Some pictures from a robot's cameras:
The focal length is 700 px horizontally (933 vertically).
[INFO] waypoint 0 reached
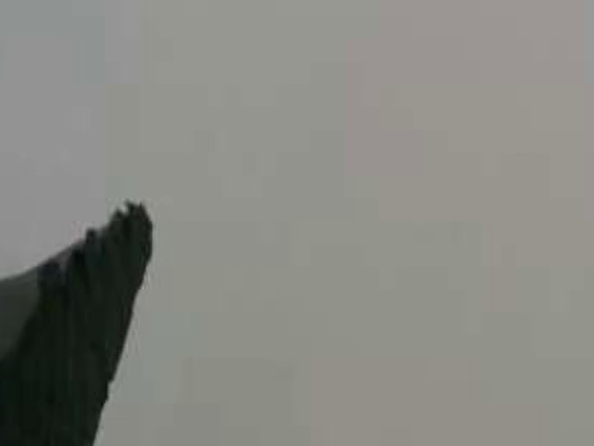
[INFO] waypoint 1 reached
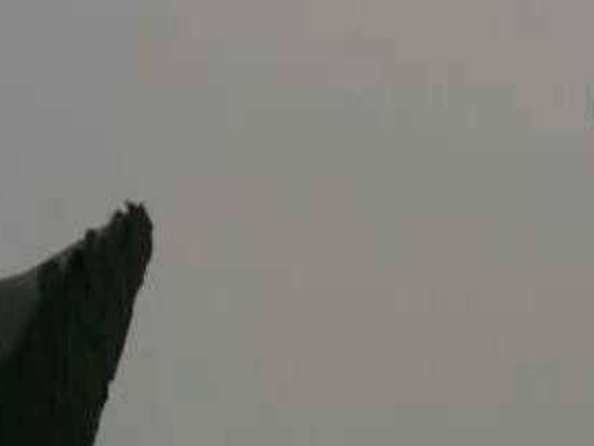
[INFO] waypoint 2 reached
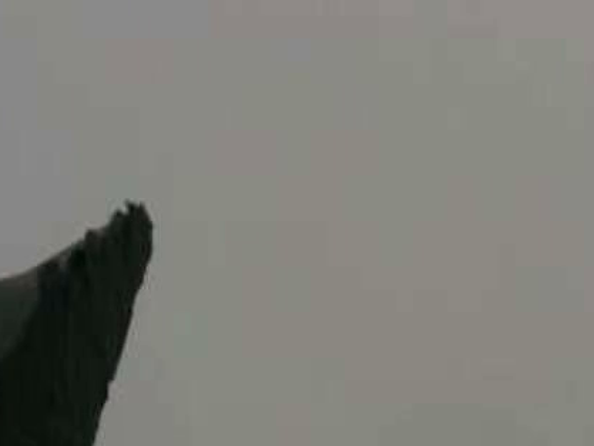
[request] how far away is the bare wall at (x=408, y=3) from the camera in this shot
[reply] 485 mm
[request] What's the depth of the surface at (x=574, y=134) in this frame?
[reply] 457 mm
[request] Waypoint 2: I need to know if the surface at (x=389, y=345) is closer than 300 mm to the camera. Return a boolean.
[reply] false
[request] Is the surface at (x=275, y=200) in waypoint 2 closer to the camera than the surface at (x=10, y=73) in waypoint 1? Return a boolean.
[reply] true
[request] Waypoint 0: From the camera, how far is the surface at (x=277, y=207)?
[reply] 731 mm
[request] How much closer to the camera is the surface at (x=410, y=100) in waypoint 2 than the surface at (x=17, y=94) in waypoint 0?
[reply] 446 mm
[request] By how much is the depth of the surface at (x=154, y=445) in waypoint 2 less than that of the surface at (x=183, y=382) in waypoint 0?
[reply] 228 mm
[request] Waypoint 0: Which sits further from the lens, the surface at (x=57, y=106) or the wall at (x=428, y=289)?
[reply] the surface at (x=57, y=106)
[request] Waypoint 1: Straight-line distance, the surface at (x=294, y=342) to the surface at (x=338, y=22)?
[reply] 211 mm
